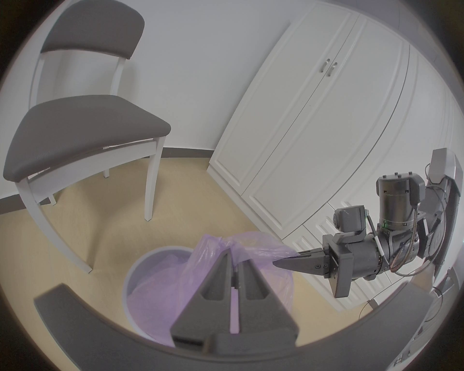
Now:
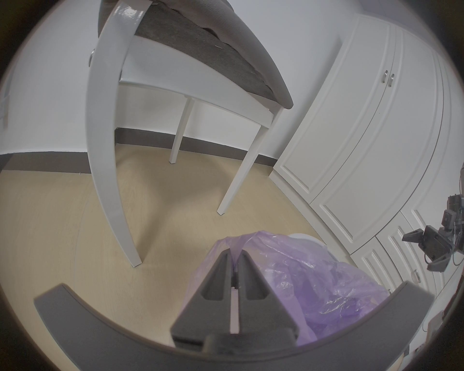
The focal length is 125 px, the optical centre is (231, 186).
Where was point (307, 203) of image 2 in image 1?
[239, 195]
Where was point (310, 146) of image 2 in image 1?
[239, 141]
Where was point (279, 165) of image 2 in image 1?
[214, 159]
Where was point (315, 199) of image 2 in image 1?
[245, 191]
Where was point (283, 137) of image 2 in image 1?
[220, 129]
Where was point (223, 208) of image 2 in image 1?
[147, 215]
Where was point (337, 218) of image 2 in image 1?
[266, 208]
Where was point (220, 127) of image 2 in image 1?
hidden
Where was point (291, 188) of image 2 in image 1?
[225, 181]
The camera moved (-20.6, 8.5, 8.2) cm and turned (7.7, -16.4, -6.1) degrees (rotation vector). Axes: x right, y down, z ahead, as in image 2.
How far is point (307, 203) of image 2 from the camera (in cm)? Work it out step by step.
Same point in image 1: (239, 195)
Lens distortion: too large to triangulate
Depth by eye ≈ 73.6 cm
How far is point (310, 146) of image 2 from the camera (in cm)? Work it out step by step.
Same point in image 1: (239, 141)
Lens distortion: too large to triangulate
Depth by eye ≈ 71.1 cm
